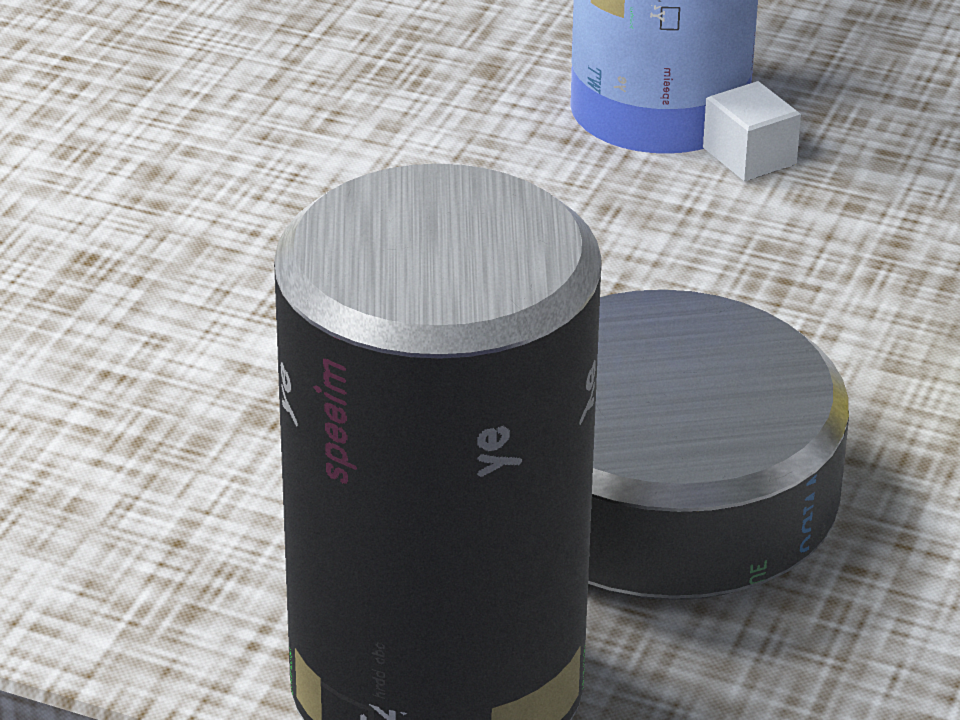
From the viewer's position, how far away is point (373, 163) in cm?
84.2

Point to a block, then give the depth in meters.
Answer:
[751, 131], 0.826 meters

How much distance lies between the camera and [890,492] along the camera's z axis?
2.375ft

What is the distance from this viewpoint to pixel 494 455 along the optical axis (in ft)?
1.922

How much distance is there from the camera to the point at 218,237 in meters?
0.811

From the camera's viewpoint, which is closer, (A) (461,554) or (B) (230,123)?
(A) (461,554)

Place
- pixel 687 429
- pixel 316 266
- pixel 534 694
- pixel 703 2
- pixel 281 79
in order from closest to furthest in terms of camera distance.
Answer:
1. pixel 316 266
2. pixel 534 694
3. pixel 687 429
4. pixel 703 2
5. pixel 281 79

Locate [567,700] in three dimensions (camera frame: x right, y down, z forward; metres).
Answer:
(0.019, 0.074, 0.645)

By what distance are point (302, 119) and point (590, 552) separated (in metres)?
0.226

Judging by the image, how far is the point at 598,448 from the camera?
0.680 meters

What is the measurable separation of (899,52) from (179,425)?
0.909 ft

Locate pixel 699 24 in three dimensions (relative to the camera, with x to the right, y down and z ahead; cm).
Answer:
(6.1, -9.4, 82.4)

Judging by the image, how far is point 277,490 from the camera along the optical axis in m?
0.722

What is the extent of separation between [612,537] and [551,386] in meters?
0.101

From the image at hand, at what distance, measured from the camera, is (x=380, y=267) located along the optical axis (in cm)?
58.5

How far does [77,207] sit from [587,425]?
0.261 m

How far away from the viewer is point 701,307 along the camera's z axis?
0.726m

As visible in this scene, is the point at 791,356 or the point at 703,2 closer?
the point at 791,356
